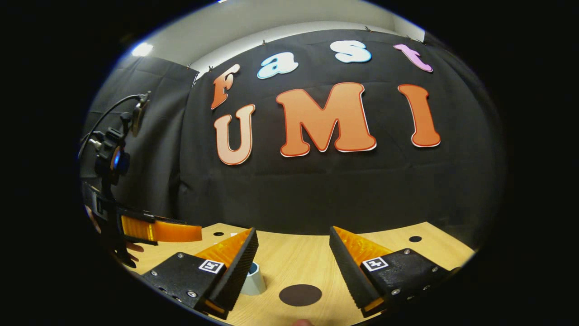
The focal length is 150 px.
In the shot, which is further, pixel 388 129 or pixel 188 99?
pixel 188 99

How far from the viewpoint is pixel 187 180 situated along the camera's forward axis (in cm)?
73.2

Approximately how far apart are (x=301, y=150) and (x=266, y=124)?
0.676 ft

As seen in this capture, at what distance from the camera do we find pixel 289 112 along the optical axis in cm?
55.0

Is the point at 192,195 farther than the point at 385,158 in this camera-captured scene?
Yes

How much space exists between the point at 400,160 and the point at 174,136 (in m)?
1.23

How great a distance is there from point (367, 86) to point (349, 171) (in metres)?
0.39

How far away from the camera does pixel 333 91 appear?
47.4 cm

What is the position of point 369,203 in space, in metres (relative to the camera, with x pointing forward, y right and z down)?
(0.468, 0.292, 0.153)

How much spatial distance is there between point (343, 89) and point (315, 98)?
0.401 feet

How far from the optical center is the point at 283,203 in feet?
1.95

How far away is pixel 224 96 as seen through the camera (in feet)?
2.33

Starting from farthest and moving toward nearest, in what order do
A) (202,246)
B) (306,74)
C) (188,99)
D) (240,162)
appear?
(188,99) → (240,162) → (306,74) → (202,246)

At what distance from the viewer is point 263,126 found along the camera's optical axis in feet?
1.98

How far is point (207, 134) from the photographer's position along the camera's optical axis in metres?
0.77

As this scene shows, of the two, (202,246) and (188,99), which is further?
(188,99)

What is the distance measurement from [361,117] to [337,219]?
0.44 metres

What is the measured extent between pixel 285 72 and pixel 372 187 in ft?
2.22

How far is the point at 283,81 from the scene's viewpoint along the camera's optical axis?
55.6 cm

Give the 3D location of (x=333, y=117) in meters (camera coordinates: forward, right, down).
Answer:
(0.486, 0.154, -0.202)

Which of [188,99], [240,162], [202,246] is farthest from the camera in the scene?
[188,99]

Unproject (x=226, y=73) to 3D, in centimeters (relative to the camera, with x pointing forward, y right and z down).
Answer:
(70.7, -43.4, -71.7)

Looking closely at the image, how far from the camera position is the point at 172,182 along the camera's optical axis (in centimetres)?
69.6
